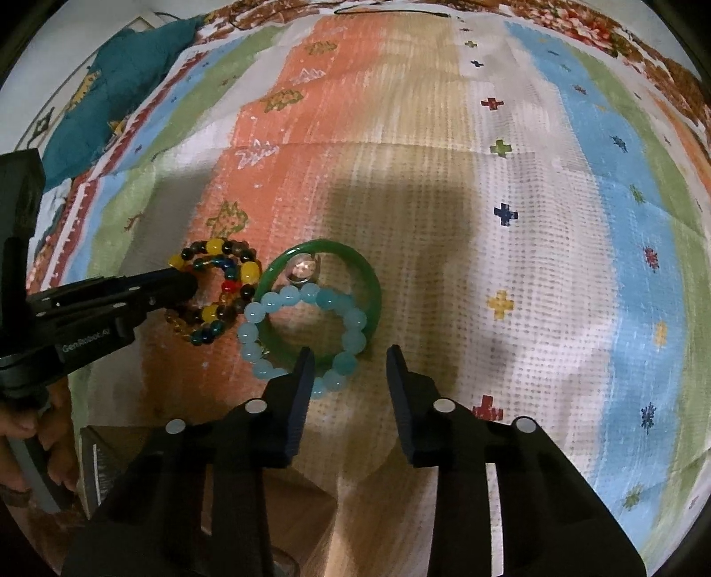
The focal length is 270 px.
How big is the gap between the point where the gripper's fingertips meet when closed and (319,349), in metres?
0.02

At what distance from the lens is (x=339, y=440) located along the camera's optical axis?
4.95 inches

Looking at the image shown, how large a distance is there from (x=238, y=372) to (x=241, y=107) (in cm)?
24.6

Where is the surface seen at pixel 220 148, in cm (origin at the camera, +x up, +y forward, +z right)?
(13.4, 20.9, -12.5)

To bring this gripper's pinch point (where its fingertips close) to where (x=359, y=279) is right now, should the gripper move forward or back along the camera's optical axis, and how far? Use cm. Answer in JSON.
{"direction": "forward", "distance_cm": 2.1}

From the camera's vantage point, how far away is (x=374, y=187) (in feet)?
0.54

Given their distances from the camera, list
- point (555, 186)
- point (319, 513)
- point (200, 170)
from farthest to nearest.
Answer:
point (200, 170) > point (555, 186) > point (319, 513)

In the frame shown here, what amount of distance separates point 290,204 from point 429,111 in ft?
0.44

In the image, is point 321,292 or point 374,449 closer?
point 374,449

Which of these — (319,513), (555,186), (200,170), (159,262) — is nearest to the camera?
(319,513)

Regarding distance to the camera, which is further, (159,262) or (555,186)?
(159,262)

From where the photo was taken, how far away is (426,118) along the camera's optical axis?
0.579 ft

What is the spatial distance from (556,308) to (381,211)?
11.9cm

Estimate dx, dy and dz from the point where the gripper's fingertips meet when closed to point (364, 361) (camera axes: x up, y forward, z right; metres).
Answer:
(0.000, 0.007, 0.004)

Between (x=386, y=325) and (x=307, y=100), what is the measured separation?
0.21 m

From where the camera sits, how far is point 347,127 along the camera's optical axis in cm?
18.8

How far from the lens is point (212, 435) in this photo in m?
0.07

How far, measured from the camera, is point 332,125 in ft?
0.63

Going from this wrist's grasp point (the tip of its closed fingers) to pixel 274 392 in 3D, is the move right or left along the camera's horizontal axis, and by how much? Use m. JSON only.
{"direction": "left", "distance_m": 0.028}

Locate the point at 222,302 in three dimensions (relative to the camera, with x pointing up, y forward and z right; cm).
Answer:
(-0.7, 15.7, -8.2)

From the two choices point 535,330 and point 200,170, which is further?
point 200,170

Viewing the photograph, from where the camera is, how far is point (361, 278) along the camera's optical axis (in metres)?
0.15

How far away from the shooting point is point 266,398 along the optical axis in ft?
0.27

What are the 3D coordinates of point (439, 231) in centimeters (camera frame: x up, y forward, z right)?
(3.5, 14.9, 4.9)

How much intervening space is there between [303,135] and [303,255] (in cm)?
11.1

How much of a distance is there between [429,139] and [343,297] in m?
0.13

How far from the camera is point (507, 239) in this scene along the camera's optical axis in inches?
5.50
